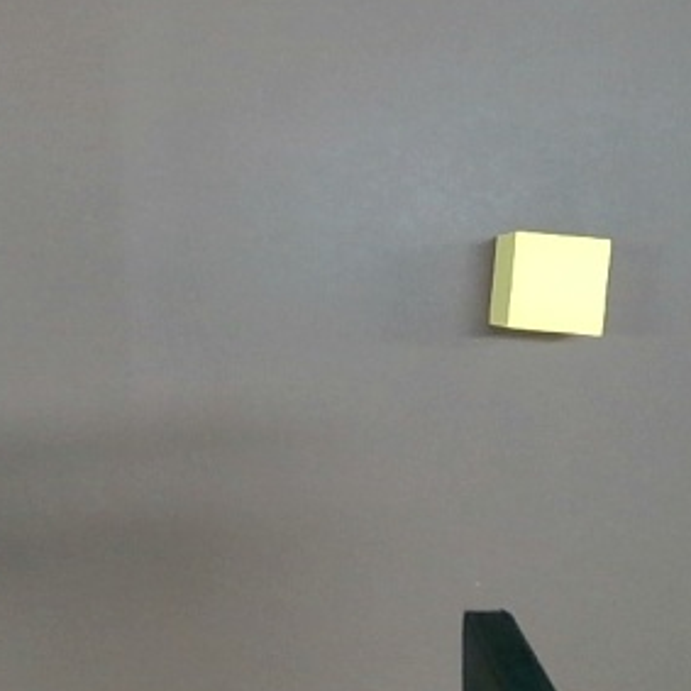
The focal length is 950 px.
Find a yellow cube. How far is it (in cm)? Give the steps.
Pixel: (548, 284)
Endpoints: (546, 330), (554, 235)
Apparent span = √((554 - 546)² + (330 - 235)²) = 95 px
Real span ≈ 6.1 cm
Distance from the camera = focal length · real span / apparent span = 950 · 6.1 / 95 = 61.0 cm
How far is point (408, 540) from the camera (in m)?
0.665
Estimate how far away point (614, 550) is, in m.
0.657
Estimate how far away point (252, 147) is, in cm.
66.8
